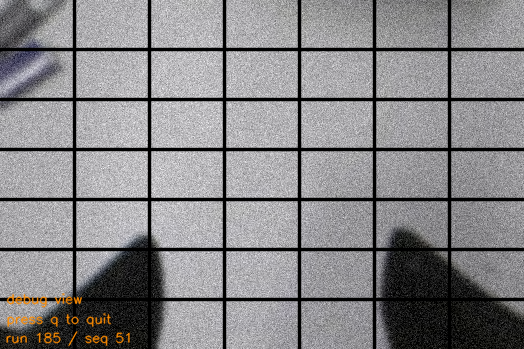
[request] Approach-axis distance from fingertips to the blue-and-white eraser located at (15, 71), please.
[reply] about 7.7 inches
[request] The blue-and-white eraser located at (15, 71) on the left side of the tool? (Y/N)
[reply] Y
